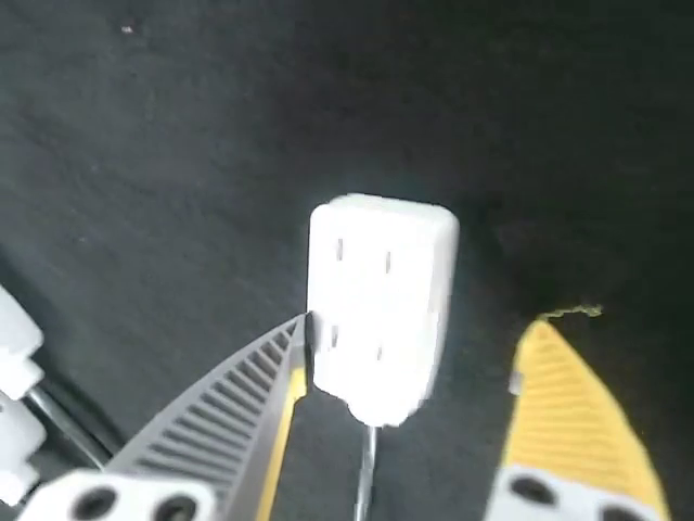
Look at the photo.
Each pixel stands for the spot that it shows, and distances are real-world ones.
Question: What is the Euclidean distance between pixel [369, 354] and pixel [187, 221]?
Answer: The distance is about 0.063 meters.

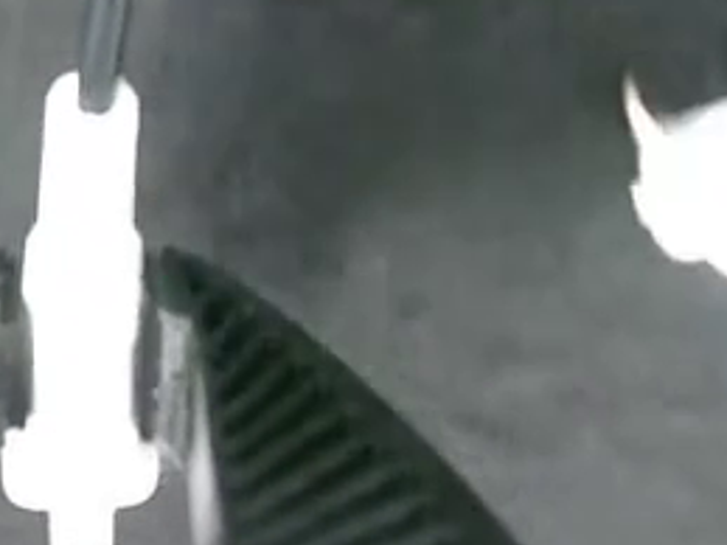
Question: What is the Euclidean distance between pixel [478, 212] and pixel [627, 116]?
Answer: The distance is about 0.020 meters.

